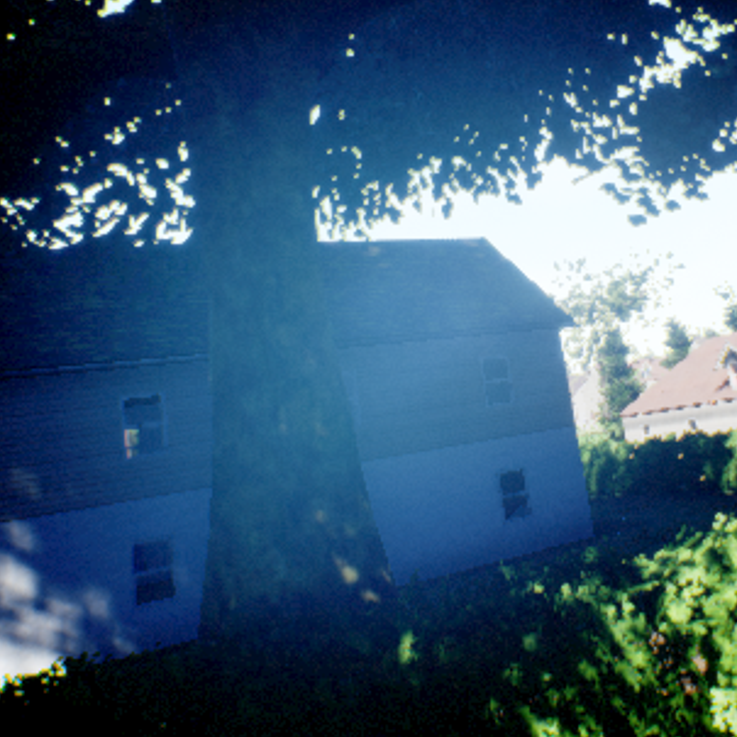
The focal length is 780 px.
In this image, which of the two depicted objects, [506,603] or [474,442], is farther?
[474,442]

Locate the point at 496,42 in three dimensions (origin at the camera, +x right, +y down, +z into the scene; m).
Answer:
(1.87, -4.82, 10.95)

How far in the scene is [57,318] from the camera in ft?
74.3

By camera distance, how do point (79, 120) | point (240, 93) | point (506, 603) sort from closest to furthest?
point (506, 603)
point (240, 93)
point (79, 120)

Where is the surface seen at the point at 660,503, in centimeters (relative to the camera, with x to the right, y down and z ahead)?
(1134, 526, 2954)

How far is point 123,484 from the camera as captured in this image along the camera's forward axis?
21.1 meters

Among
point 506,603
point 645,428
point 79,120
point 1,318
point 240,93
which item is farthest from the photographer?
point 645,428

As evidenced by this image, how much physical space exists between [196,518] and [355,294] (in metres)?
8.20

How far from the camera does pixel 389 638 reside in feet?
24.3

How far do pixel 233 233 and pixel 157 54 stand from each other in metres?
3.84

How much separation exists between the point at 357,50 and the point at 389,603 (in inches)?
494

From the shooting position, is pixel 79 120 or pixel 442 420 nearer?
pixel 79 120

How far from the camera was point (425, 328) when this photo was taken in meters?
23.9

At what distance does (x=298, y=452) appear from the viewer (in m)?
10.2

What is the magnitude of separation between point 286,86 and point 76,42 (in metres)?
3.93

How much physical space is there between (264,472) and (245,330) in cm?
180

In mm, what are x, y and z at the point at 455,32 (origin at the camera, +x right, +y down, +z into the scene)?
(1608, -6318, 14041)

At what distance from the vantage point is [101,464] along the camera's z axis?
21.0 metres

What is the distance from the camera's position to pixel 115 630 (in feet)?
67.8

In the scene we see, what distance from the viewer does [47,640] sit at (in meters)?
20.3

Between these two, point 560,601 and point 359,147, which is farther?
point 359,147

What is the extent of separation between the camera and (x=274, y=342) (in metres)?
10.4

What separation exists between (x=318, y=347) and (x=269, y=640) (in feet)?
12.6
